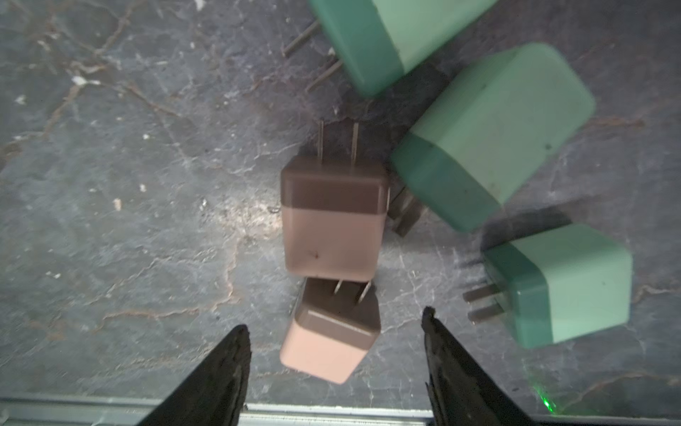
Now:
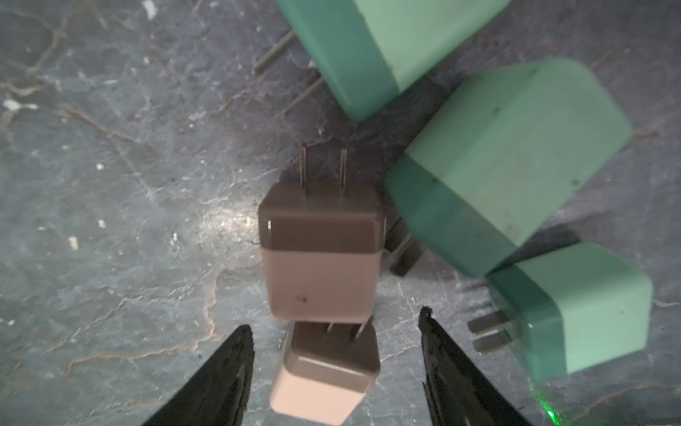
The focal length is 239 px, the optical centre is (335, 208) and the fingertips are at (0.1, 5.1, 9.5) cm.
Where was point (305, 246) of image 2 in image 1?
[319, 205]
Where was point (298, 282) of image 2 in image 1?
[313, 239]
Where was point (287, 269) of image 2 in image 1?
[304, 226]
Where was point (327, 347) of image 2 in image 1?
[335, 305]
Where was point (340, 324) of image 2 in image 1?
[347, 282]
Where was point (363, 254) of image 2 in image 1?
[368, 214]
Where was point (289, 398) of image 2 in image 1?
[299, 351]
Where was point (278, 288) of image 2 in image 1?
[294, 244]
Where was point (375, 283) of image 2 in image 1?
[379, 250]
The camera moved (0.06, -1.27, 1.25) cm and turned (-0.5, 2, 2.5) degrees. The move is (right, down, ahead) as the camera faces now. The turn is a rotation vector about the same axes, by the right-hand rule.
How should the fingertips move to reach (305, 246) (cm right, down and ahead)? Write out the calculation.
Match in image 1: (319, 205)
Lens distortion: small
Without the rotation = (319, 205) rotated by (0.5, -2, -2.5) degrees = (310, 204)
Disparity in y = 204 − 246 = -42 px
Pixels from centre = 204 − 208 = -4 px
Depth = (focal length × move down − pixels from centre × move ahead) ÷ disparity = (239 × (-1.27) − (-4) × 1.25) ÷ (-42) = (-303.53 − (-5)) ÷ (-42) = -298.53 ÷ (-42) = 7.1 cm
Right of the camera = (x − centre x) × depth ÷ focal length = (305 − 335) × 7.1 ÷ 239 = -0.9 cm
Down from the camera = (y − centre y) × depth ÷ focal length = (246 − 208) × 7.1 ÷ 239 = 1.1 cm
From the fingertips = (right, down, depth) − fingertips = (-0.9, 1.1, 7.1) − (0.1, 5.1, 9.5) = (-1.0, -4.0, -2.4) cm
If I closed now, would that point be between the fingertips? no
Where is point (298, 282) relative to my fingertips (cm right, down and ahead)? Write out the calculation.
Match in image 1: (313, 239)
Lens distortion: small
Without the rotation = (313, 239) rotated by (0.5, -2, -2.5) degrees = (306, 238)
Disparity in y = 238 − 282 = -44 px
Pixels from centre = 238 − 208 = 30 px
Depth = (focal length × move down − pixels from centre × move ahead) ÷ disparity = (239 × (-1.27) − 30 × 1.25) ÷ (-44) = (-303.53 − 37.5) ÷ (-44) = -341.03 ÷ (-44) = 7.8 cm
Right of the camera = (x − centre x) × depth ÷ focal length = (298 − 335) × 7.8 ÷ 239 = -1.2 cm
Down from the camera = (y − centre y) × depth ÷ focal length = (282 − 208) × 7.8 ÷ 239 = 2.4 cm
From the fingertips = (right, down, depth) − fingertips = (-1.2, 2.4, 7.8) − (0.1, 5.1, 9.5) = (-1.3, -2.7, -1.7) cm
If I closed now, would that point be between the fingertips? no
